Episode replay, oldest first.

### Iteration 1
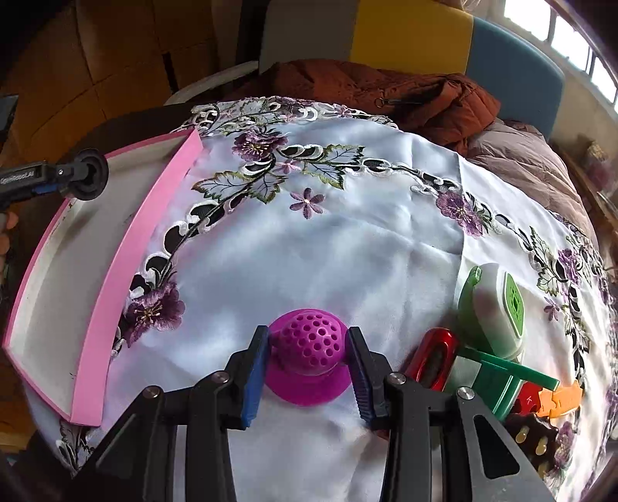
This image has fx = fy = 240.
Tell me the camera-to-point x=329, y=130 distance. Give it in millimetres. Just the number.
256

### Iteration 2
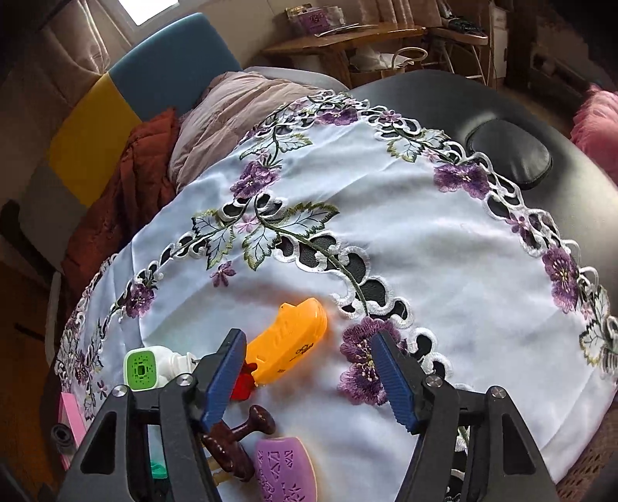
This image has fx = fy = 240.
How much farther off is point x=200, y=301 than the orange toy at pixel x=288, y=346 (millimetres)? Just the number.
65
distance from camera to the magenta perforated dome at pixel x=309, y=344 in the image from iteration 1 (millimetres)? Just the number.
98

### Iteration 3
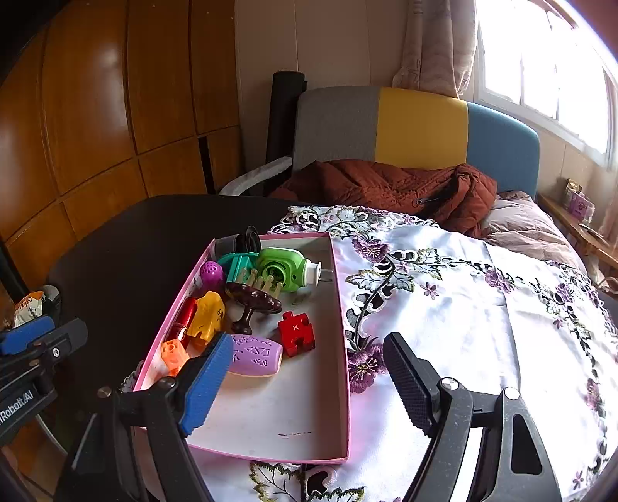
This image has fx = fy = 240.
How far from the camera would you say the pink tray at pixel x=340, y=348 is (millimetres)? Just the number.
208
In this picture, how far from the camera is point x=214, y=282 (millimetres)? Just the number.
278
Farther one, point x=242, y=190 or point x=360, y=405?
point x=242, y=190
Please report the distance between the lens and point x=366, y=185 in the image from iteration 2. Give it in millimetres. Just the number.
212
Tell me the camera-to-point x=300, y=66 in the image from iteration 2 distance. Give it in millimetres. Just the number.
747
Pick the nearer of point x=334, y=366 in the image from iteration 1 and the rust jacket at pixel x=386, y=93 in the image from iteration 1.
point x=334, y=366 in the image from iteration 1
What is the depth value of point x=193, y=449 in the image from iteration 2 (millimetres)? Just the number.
43
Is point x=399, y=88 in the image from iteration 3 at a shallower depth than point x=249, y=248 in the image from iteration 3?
Nope
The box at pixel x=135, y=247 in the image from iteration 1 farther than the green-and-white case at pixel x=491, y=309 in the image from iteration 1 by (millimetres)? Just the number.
48
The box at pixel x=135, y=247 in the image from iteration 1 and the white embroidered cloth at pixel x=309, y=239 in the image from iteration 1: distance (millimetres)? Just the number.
137
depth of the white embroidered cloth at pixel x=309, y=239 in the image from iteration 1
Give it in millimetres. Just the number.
170
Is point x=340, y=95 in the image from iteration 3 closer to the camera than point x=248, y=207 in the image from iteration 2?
Nope
